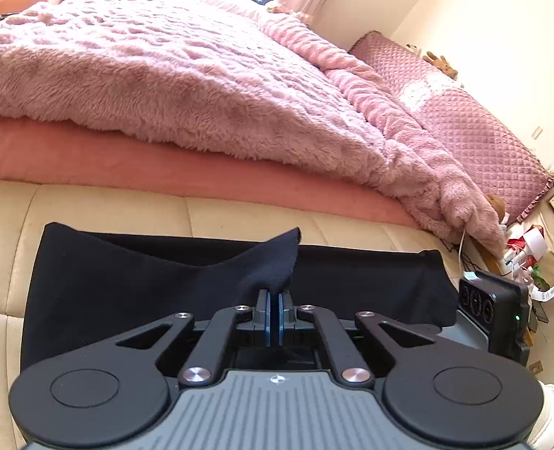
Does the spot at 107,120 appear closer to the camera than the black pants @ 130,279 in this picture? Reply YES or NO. NO
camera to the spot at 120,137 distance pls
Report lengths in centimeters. 30.5cm
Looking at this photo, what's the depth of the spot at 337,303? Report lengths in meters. 0.317m
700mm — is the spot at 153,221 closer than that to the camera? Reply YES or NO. YES
